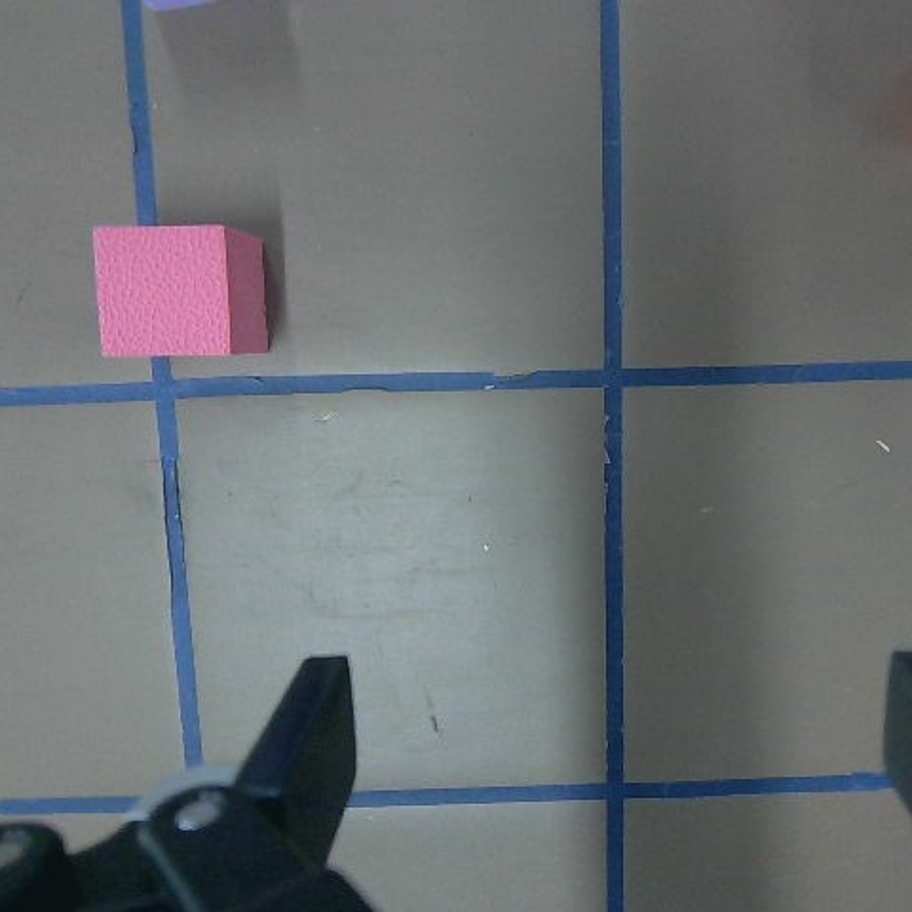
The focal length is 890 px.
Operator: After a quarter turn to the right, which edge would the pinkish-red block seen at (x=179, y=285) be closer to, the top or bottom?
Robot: Top.
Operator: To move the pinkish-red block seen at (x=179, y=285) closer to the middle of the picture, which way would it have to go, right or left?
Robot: Right.
